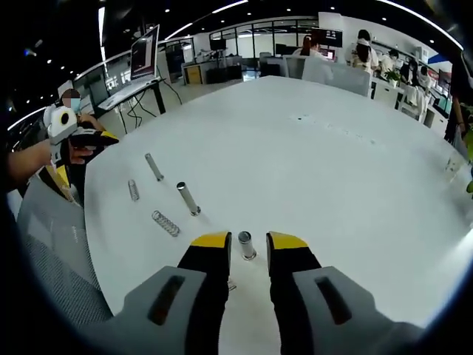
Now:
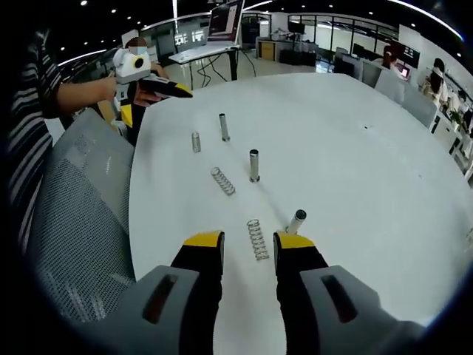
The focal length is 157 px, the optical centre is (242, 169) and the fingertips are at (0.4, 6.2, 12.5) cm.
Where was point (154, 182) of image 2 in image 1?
[110, 241]
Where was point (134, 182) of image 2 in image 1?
[92, 244]
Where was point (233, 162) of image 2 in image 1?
[171, 200]
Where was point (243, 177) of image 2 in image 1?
[184, 213]
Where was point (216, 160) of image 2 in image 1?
[155, 204]
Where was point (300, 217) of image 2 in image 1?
[244, 239]
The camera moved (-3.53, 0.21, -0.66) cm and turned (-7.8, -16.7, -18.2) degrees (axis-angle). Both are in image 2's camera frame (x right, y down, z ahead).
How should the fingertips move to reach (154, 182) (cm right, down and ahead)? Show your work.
Match in image 1: (110, 241)
Lens distortion: too large to triangulate
Depth by eye ≈ 25.6 cm
Right of the camera ≈ -16.2 cm
Down from the camera ≈ 2.3 cm
Offset = (right, down, depth) − fingertips = (-16.2, 2.3, 25.6) − (0.4, 6.2, 12.5) = (-16.6, -3.9, 13.1) cm
Would the fingertips close on that exact spot? no
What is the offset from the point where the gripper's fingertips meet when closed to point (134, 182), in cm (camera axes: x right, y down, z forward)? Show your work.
Match in image 1: (92, 244)
Lens distortion: too large to triangulate
Depth by eye ≈ 25.9 cm
Right of the camera ≈ -21.5 cm
Down from the camera ≈ 2.5 cm
Offset = (right, down, depth) − fingertips = (-21.5, 2.5, 25.9) − (0.4, 6.2, 12.5) = (-21.9, -3.7, 13.4) cm
Would the fingertips close on that exact spot? no
